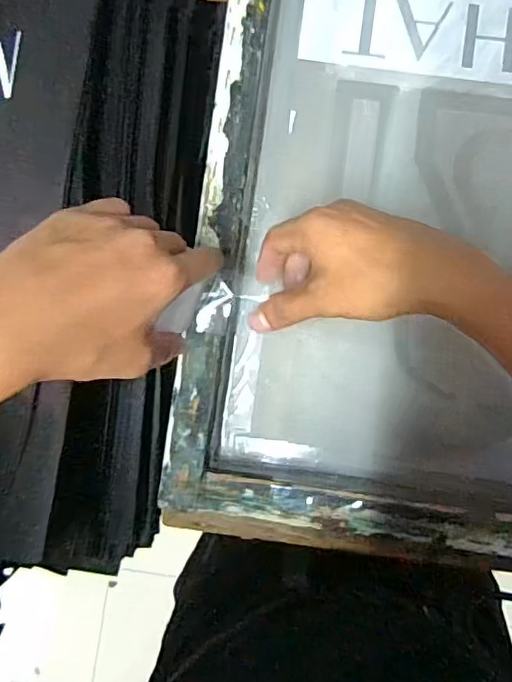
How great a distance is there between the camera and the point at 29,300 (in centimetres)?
26.5

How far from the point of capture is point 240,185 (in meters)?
0.398

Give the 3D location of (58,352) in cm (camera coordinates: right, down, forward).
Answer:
(-9.1, 0.4, 27.1)

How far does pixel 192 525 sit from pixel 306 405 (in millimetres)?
137

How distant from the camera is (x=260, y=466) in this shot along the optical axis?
0.441 metres

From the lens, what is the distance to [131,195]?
447mm

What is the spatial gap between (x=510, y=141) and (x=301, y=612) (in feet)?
1.309

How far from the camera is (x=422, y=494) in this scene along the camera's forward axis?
0.406 m

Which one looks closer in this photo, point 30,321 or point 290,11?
point 30,321

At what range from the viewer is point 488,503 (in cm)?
37.9

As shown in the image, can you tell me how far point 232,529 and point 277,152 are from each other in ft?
1.026

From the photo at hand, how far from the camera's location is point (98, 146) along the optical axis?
1.388ft

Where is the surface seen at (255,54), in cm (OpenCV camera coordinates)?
(0.0, -22.2, 39.0)

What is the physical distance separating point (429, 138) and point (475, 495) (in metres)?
0.285

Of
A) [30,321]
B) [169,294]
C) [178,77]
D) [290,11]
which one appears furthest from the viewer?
[178,77]

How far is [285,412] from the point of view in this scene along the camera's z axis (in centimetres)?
44.6

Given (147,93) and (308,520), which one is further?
(147,93)

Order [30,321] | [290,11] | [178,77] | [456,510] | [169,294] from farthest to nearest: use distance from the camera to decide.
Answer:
[178,77] > [290,11] > [456,510] > [169,294] > [30,321]

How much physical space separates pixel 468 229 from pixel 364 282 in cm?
17.3

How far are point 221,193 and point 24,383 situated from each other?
202 millimetres

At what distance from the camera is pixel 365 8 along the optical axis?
0.407 meters

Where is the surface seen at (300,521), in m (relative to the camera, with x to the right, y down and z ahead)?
(0.036, 0.131, 0.403)

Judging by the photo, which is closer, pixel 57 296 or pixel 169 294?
pixel 57 296
